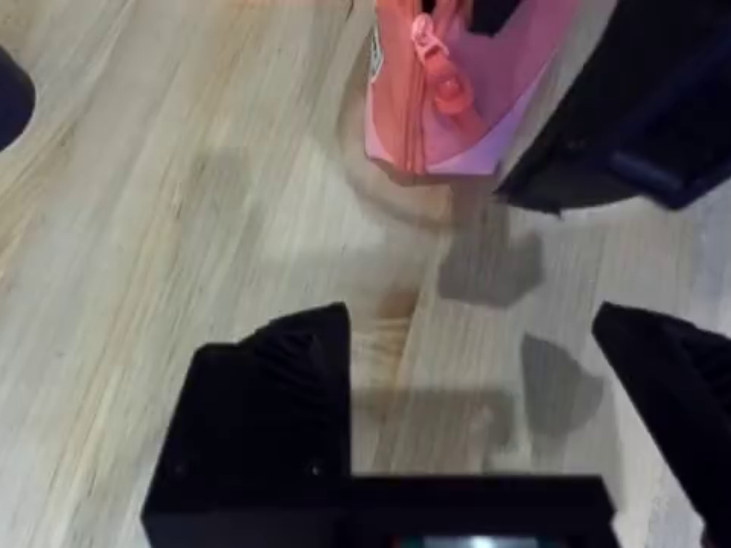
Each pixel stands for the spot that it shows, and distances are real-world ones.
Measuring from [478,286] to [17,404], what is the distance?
0.257 meters

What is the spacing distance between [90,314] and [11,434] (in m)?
0.073

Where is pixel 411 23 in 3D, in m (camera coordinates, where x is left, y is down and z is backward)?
(-0.021, -0.112, -0.251)

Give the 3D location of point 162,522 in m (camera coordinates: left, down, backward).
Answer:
(0.037, 0.045, -0.098)

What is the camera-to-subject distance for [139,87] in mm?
344

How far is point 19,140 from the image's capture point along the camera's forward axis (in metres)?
0.334

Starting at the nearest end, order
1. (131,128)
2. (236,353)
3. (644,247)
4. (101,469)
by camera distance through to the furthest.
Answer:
(236,353) < (101,469) < (644,247) < (131,128)

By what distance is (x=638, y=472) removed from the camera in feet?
0.926

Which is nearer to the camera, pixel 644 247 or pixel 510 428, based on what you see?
pixel 510 428

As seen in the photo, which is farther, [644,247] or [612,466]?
[644,247]

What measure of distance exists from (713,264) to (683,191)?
8.20 inches

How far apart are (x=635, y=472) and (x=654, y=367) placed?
0.137 meters

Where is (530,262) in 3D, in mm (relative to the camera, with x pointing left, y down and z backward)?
(-92, -6, -313)

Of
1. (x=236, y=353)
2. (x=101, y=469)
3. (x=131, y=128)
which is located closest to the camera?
(x=236, y=353)

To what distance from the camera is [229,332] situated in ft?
0.988

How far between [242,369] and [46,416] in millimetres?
206

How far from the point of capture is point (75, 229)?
1.043 ft

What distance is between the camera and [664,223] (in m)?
0.319

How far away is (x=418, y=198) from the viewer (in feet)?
1.060

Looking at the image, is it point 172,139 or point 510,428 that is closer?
point 510,428

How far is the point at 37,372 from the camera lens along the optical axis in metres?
0.295

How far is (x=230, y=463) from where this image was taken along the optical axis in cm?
11.4

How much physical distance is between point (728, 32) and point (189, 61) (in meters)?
0.312
